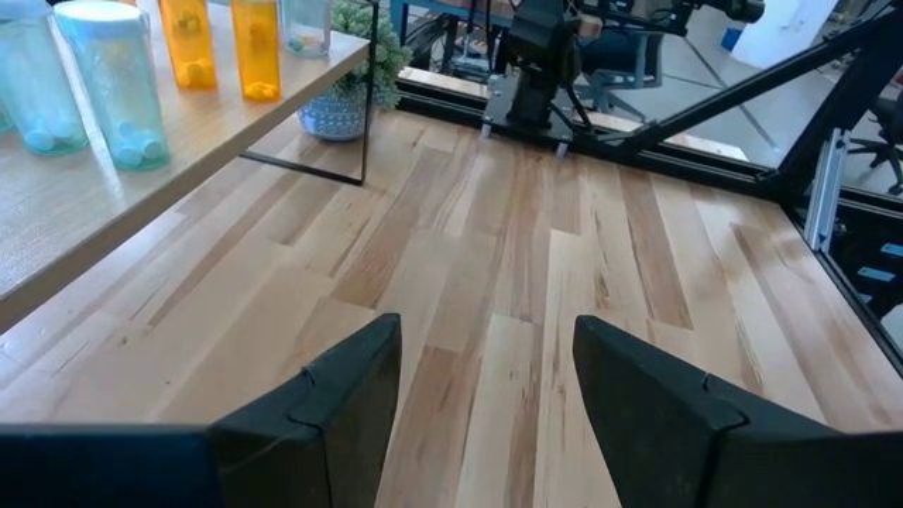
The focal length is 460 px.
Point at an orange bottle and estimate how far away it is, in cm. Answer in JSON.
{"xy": [199, 44], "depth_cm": 25.9}
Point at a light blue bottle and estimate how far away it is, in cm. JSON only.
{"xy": [35, 92], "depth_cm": 18.6}
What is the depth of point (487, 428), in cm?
29.4
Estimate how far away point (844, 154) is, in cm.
55.5
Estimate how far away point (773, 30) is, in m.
3.742
